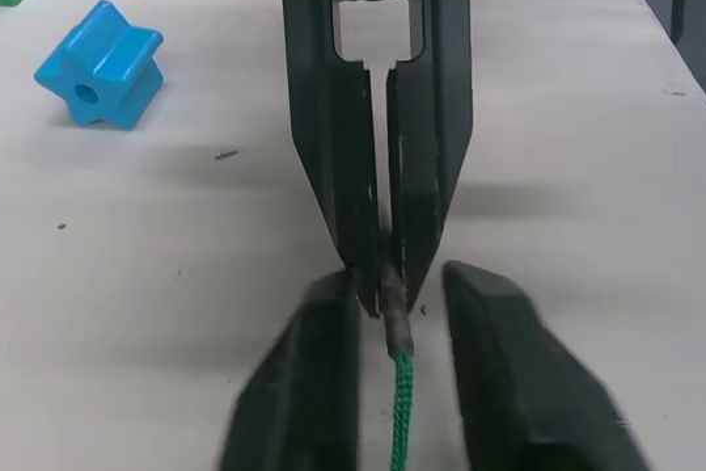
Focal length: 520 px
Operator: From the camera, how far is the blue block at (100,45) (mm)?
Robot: 158 mm
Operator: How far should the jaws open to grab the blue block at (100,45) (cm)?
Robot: 3 cm
